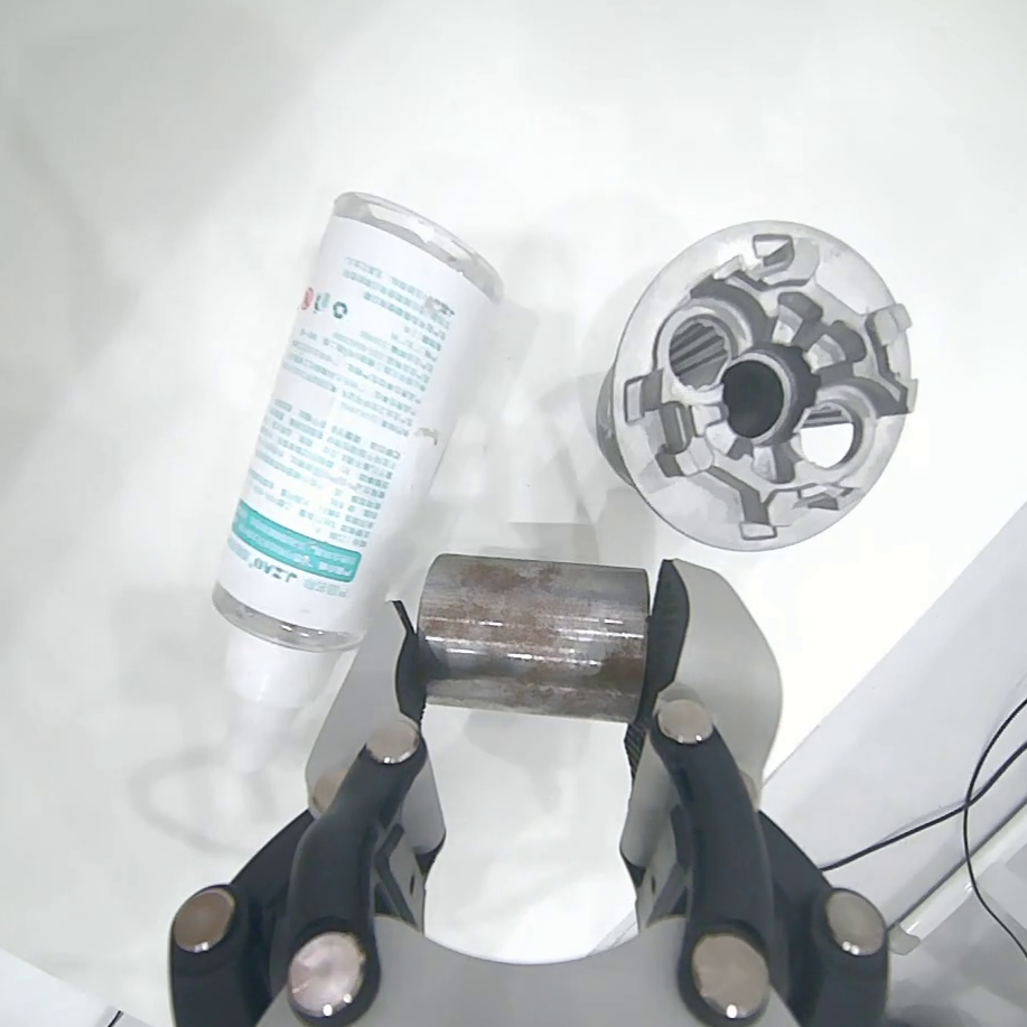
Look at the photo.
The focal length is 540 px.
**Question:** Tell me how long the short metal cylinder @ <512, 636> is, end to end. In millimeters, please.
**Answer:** Around 46 mm.

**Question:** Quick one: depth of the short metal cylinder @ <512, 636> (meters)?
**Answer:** Around 0.111 m.

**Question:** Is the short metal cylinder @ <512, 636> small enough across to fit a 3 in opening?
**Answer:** Yes.

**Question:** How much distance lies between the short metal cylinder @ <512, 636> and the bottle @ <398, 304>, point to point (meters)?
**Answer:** Around 0.070 m.

